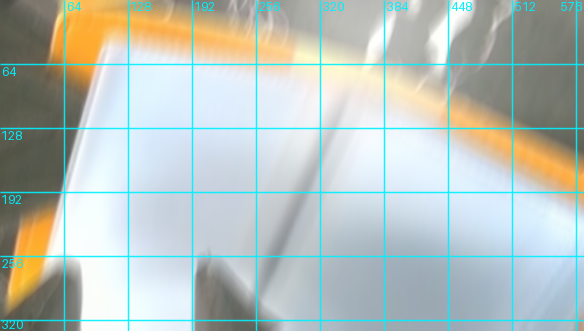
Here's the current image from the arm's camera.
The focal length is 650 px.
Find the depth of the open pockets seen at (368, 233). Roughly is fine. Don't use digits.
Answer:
sixteen centimetres
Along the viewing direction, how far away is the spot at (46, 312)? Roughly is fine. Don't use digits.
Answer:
eleven centimetres
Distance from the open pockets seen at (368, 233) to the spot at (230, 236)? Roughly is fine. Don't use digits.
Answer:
four centimetres
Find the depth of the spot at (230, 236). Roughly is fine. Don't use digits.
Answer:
seventeen centimetres
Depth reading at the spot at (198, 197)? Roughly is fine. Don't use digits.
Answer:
sixteen centimetres
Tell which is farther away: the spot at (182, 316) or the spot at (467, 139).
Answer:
the spot at (182, 316)
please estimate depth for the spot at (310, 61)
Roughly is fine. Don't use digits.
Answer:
sixteen centimetres
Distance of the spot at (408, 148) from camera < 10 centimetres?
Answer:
nope
